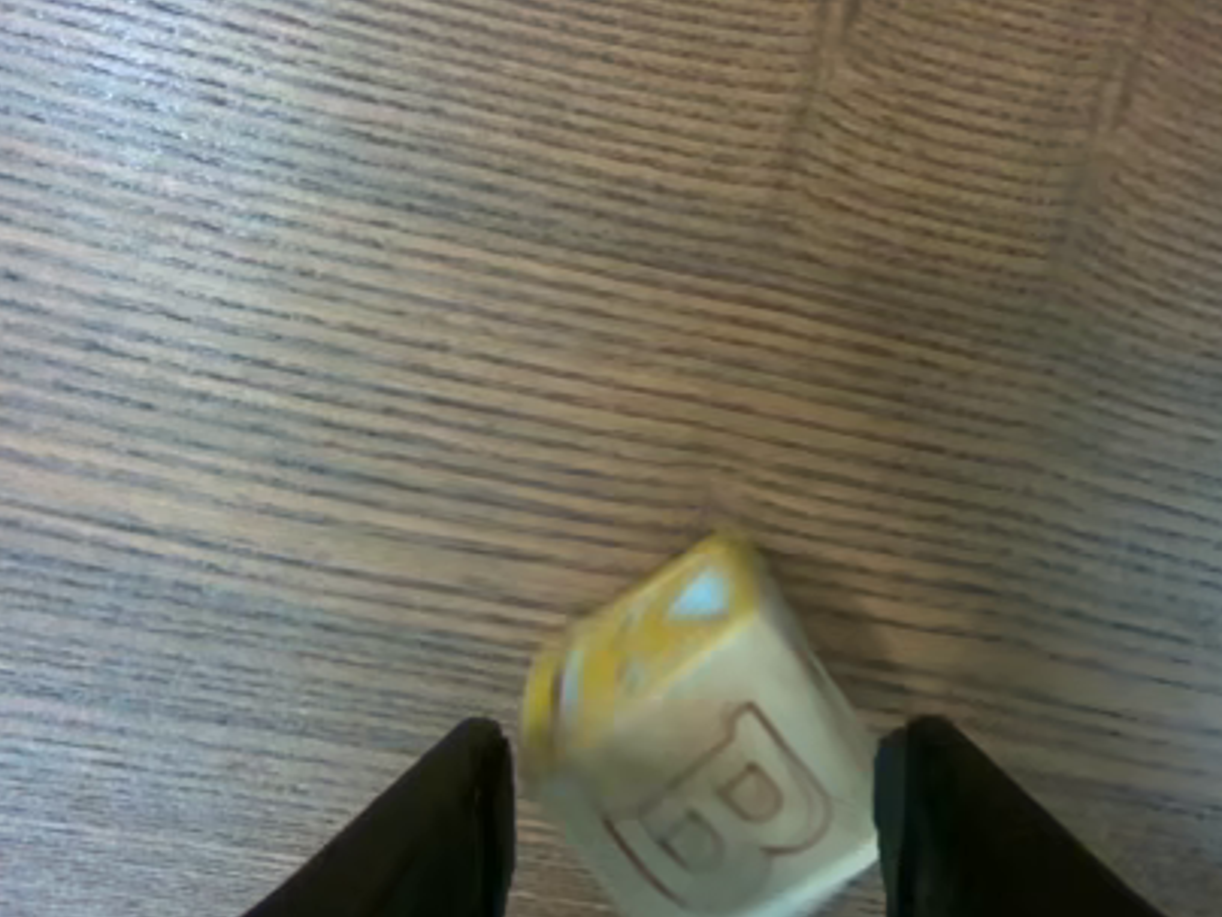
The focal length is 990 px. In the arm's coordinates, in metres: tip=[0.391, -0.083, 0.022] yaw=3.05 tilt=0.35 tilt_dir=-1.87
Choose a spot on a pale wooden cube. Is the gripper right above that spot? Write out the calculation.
Pale wooden cube: at (694, 733)
Spot straight below the gripper: (697, 726)
Error right in the image: about -0.001 m
Error up in the image: about -0.001 m
Image right, in the arm's axes = (cos(yaw), sin(yaw)) = (cos(3.05), sin(3.05)) = (-0.996, 0.091)
Image up, in the arm's axes = (-sin(yaw), cos(yaw)) = (-0.091, -0.996)
Move = error right * image right + error up * image up = -0.001 * (-0.996, 0.091) + (-0.001) * (-0.091, -0.996) = (0.001, 0.001) m
New position = tip + move = (0.391, -0.083) + (0.001, 0.001) = (0.392, -0.082) m
Distance to move = sqrt(0.001^2 + 0.001^2) = 0.001 m
Lined up (within 0.02 m)? 0.001 < 0.02, so yes
